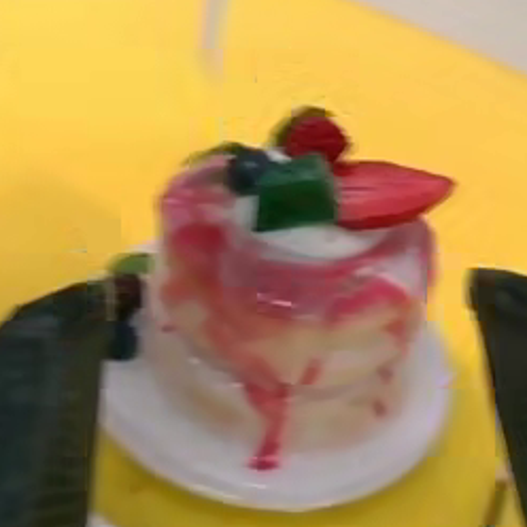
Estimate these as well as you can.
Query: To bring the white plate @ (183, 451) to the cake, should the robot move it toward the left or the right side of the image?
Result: right
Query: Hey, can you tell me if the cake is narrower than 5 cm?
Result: no
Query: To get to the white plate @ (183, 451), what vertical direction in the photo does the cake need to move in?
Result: down
